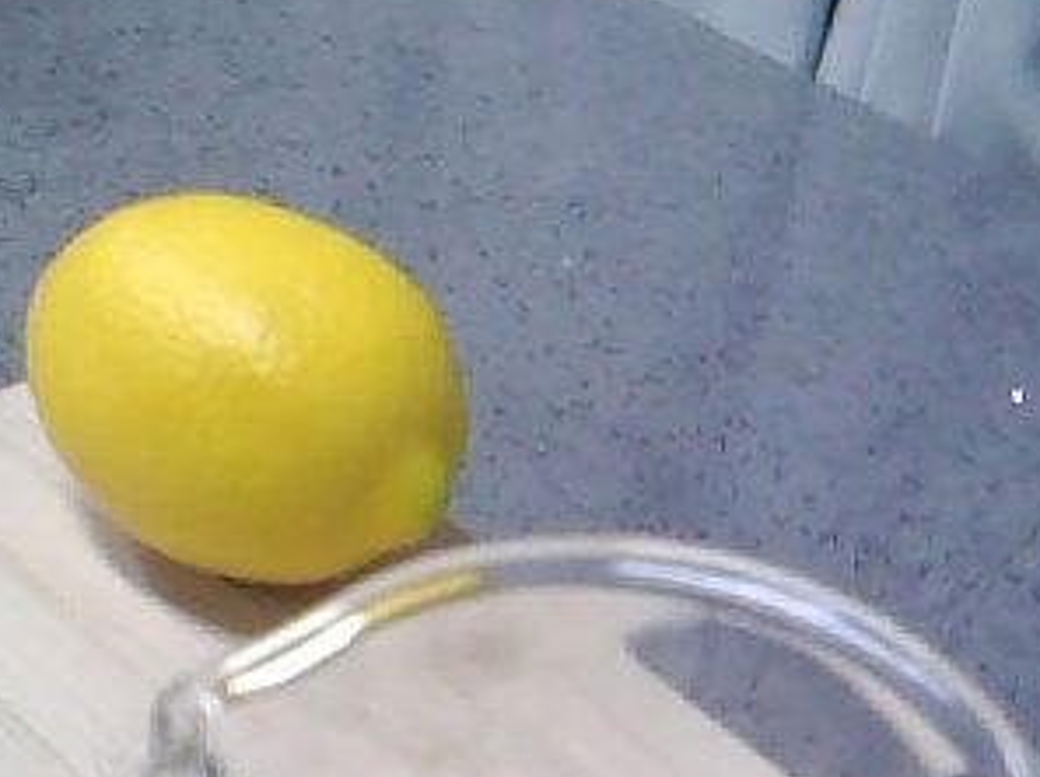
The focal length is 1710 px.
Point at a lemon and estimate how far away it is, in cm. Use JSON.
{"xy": [243, 376], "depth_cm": 28.1}
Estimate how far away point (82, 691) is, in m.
0.290
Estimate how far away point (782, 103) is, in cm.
61.9
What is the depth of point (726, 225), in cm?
53.1
